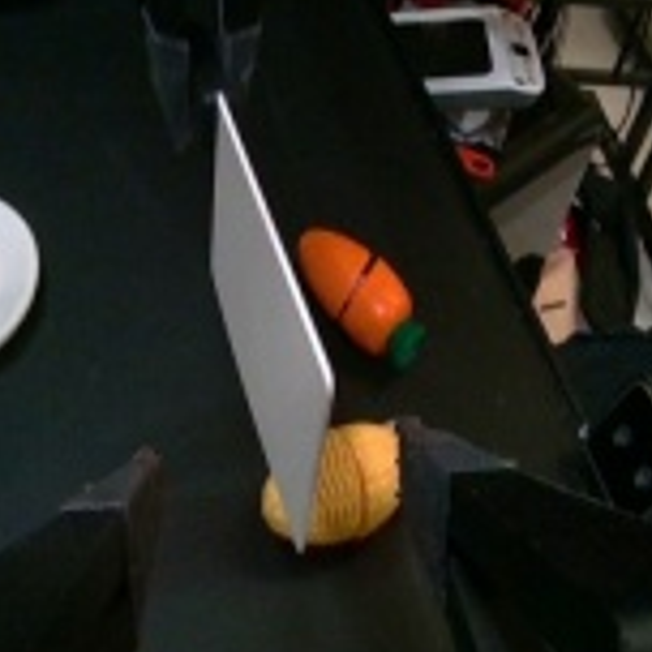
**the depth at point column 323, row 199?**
44.9 cm from the camera.

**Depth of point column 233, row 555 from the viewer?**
Looks like 30.8 cm.

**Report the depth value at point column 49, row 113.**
I'd say 44.3 cm.

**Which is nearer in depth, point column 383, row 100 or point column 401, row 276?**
Point column 401, row 276 is nearer the lens.

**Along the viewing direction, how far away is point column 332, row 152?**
The depth is 47.7 cm.

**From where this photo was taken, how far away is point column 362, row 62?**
That's 54.3 cm.

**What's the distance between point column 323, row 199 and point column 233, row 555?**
roughly 20.5 cm

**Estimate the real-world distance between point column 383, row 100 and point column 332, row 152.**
I'd say 6.9 cm.

